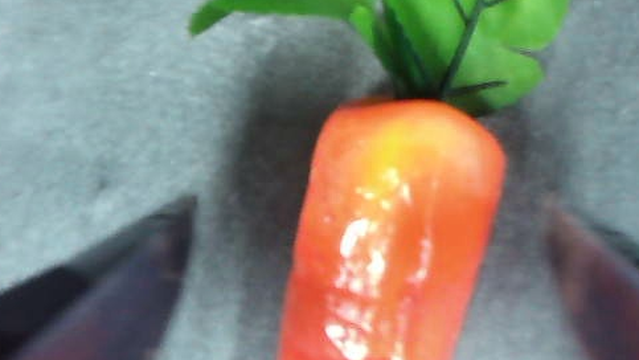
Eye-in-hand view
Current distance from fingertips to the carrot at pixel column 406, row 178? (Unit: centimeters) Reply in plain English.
The gap from the gripper tips to the carrot at pixel column 406, row 178 is around 2.9 cm.
